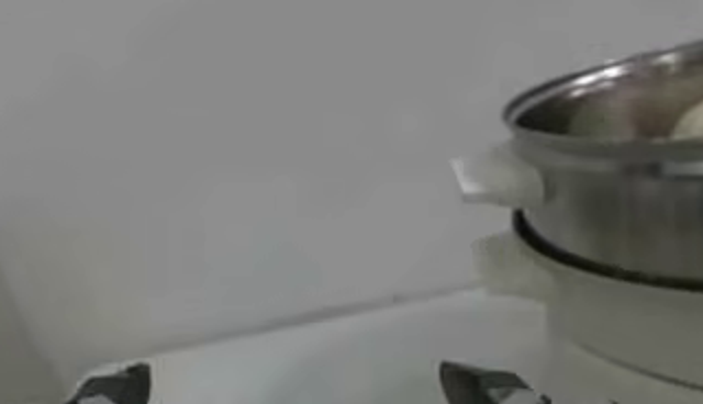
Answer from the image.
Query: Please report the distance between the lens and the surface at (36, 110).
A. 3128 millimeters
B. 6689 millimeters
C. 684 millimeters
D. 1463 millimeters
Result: C. 684 millimeters
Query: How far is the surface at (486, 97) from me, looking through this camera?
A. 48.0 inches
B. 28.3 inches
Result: B. 28.3 inches
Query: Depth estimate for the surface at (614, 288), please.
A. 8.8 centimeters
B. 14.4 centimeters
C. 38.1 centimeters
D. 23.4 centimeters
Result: C. 38.1 centimeters
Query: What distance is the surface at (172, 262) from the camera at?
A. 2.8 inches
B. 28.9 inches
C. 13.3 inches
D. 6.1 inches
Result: B. 28.9 inches
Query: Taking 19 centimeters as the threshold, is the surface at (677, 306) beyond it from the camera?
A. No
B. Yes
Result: B. Yes
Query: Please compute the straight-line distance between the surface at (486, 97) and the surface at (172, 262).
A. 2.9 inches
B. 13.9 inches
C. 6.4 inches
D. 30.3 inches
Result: B. 13.9 inches
